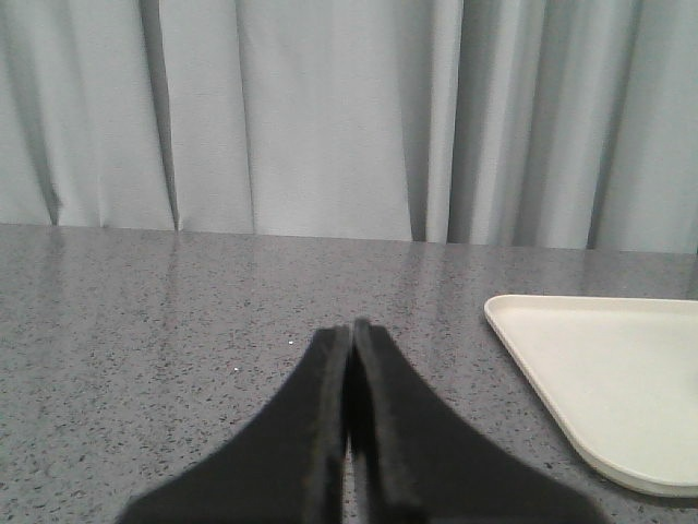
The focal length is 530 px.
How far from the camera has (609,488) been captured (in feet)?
0.82

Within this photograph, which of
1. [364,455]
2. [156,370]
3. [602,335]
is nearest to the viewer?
[364,455]

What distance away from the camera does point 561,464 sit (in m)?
0.27

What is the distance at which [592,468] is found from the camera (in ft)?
0.87

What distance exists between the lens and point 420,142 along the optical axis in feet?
2.08

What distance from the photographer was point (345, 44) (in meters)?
0.58

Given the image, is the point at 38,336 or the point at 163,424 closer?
the point at 163,424

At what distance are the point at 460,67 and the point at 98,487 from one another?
54.4 centimetres

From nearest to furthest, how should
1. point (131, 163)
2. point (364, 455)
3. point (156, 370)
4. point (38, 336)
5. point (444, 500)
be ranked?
point (444, 500) → point (364, 455) → point (156, 370) → point (38, 336) → point (131, 163)

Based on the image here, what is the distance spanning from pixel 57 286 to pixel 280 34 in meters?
0.34

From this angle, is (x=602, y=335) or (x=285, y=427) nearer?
(x=285, y=427)

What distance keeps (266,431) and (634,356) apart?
1.227 feet

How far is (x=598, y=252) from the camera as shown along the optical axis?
0.64 metres

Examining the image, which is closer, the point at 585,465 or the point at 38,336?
the point at 585,465

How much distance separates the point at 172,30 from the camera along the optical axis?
56.1 cm

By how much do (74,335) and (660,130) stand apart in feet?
2.12

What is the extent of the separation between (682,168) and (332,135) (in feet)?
1.36

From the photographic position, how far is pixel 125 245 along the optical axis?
574mm

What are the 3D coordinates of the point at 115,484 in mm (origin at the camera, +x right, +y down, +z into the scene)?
(-104, 109, 238)

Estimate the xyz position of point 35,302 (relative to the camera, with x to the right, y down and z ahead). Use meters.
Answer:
(-0.244, 0.051, 0.419)

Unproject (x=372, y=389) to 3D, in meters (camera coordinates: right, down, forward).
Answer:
(0.004, 0.025, 0.090)

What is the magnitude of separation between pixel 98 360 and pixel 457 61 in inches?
18.46

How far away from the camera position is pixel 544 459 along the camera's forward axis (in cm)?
26.9
